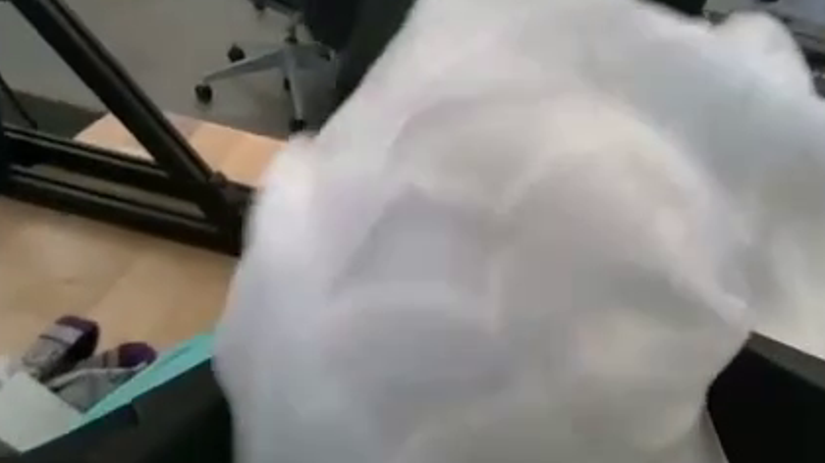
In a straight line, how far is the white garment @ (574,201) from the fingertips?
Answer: about 4.5 cm
